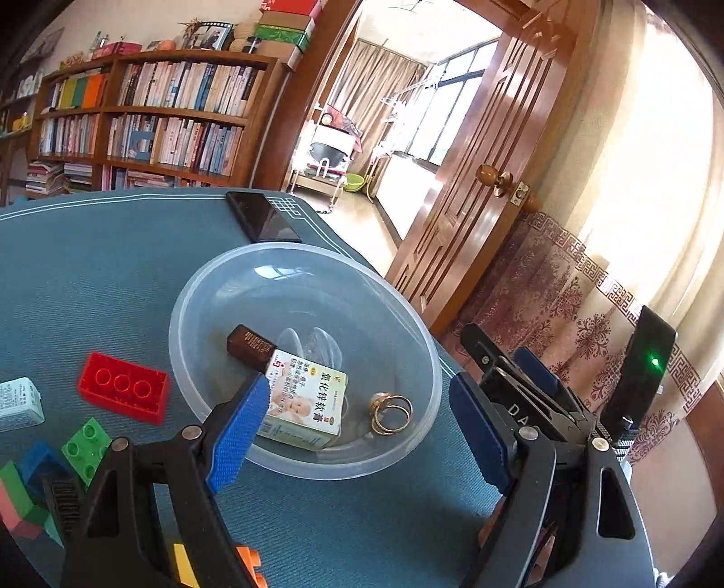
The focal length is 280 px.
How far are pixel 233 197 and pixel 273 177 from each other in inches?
33.55

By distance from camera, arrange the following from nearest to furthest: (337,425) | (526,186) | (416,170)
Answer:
(337,425) → (526,186) → (416,170)

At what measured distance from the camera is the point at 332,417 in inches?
5.96

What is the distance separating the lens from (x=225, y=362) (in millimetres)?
190

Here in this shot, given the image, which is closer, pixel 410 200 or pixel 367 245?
pixel 367 245

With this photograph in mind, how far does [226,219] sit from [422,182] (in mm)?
3040

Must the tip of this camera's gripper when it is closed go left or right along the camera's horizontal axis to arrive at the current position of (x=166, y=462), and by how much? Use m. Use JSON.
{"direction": "left", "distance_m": 0.051}

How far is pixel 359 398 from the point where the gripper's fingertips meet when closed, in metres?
0.101

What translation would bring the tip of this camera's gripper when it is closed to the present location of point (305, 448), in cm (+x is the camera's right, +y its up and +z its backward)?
(-3.4, -6.2, -3.4)

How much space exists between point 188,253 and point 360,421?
257mm

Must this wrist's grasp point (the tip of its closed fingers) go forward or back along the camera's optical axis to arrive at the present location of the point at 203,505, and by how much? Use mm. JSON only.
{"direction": "back", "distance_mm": 88}

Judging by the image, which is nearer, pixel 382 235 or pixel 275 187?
pixel 275 187

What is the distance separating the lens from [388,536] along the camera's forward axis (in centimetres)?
13.7

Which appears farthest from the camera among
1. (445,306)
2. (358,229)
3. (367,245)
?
(358,229)

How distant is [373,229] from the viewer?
123.34 inches

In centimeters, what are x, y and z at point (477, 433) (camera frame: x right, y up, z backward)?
(4.0, -4.4, -8.0)

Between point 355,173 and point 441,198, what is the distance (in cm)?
364.0

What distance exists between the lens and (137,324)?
7.06 inches

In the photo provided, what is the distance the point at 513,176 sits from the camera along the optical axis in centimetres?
53.0

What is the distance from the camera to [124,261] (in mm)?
217

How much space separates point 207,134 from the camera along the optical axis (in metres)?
0.839

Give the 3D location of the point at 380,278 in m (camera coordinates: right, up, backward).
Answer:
(0.025, 0.026, -0.301)

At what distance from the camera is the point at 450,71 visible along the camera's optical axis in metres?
2.694

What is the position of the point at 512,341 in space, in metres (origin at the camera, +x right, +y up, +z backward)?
(0.415, -0.106, -0.660)

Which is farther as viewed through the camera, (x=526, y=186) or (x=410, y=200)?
(x=410, y=200)

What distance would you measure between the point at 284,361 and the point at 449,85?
4.248 meters

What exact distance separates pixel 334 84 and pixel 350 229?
105.04 inches
